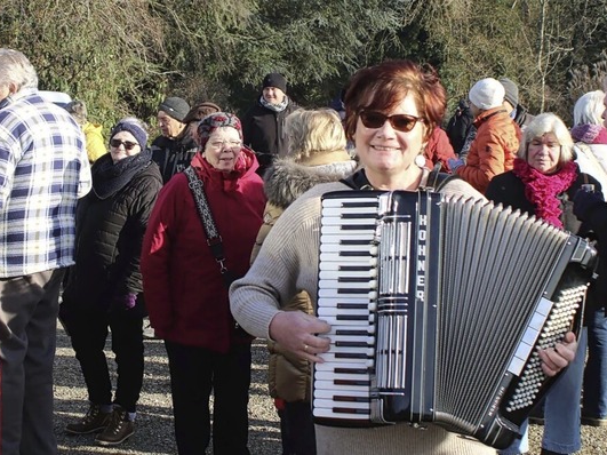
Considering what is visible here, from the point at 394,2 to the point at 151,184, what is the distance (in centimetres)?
1942

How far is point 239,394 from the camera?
16.3 ft

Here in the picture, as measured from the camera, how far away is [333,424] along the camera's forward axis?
2.48 meters

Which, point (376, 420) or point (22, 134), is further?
point (22, 134)

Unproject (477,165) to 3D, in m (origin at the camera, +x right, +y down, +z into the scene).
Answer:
(1.12, -0.40, 6.35)

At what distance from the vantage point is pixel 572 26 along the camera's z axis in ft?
78.5

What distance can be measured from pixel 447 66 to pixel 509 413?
2181 centimetres

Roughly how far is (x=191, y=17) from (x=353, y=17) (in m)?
4.60

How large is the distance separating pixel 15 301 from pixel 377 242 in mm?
2792

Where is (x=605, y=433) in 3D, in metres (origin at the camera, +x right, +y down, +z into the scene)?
(1.77, 1.21, 5.76)

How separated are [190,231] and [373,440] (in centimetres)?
230

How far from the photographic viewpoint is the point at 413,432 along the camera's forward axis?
265 centimetres

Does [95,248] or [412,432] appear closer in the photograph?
[412,432]

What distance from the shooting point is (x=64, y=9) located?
1566 centimetres

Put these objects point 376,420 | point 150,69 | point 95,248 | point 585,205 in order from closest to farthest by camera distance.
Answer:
point 376,420, point 585,205, point 95,248, point 150,69

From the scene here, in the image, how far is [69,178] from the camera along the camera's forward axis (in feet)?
16.2

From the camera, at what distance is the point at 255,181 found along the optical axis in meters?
4.98

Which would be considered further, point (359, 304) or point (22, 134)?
point (22, 134)

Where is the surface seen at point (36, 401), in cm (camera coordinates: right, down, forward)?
(-135, 88, 501)

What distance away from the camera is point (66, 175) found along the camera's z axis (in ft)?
16.2

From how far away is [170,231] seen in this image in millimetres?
4784

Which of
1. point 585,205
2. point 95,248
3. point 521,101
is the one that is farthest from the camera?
point 521,101

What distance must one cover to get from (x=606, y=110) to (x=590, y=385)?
6.70 feet
